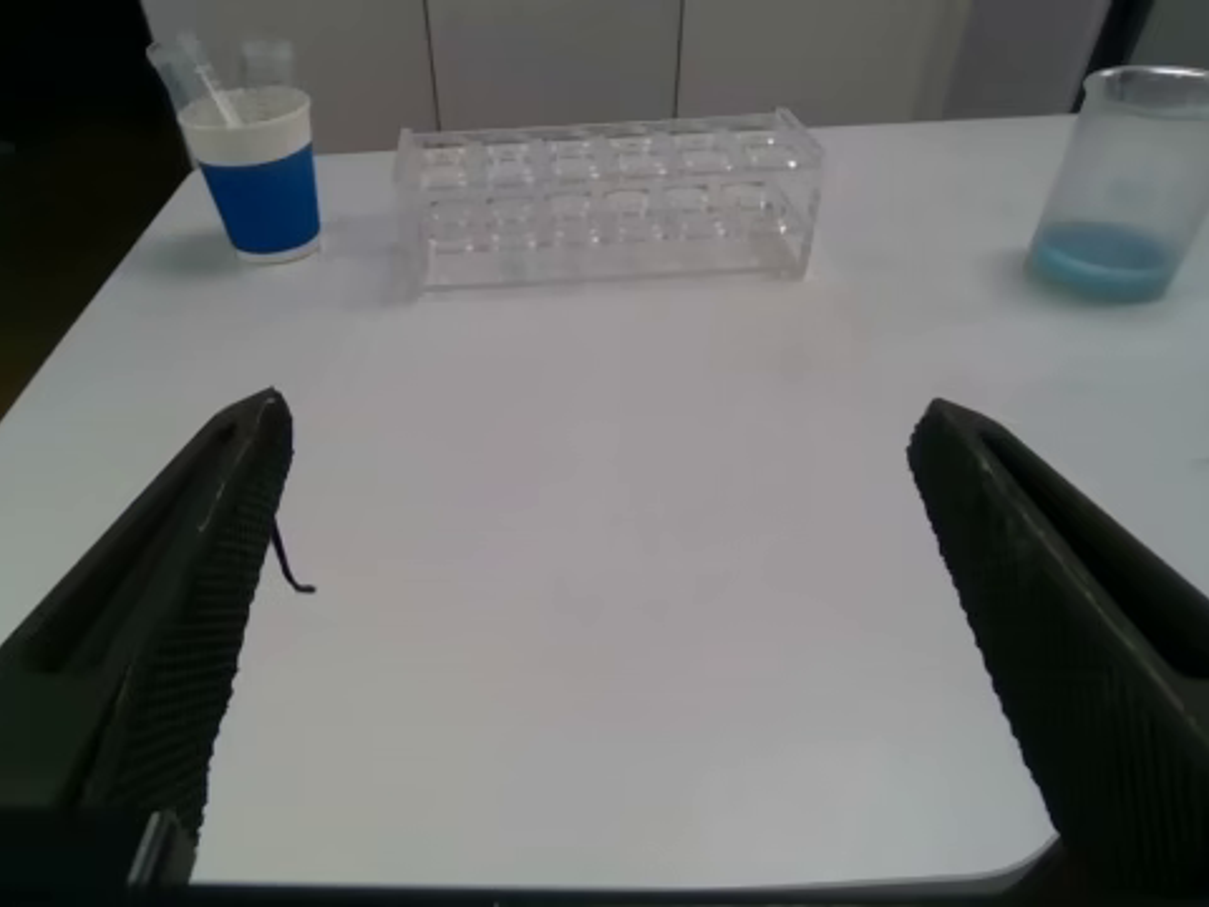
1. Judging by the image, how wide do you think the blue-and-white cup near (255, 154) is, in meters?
0.062m
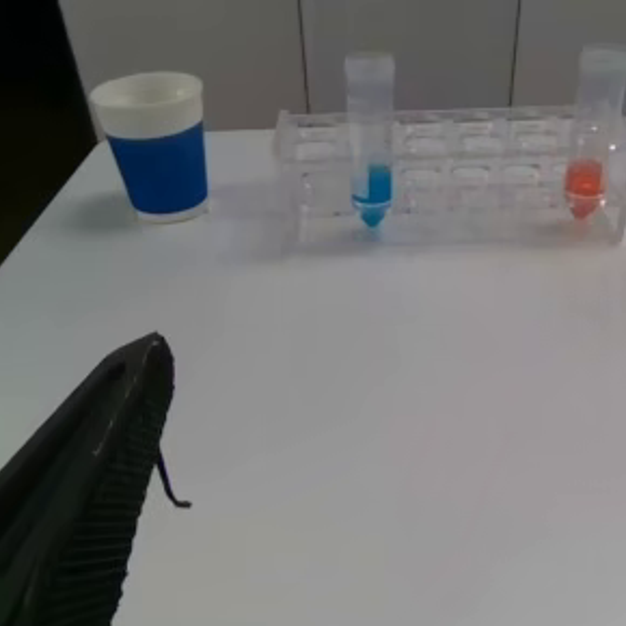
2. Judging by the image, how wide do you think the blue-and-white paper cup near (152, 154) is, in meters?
0.063m
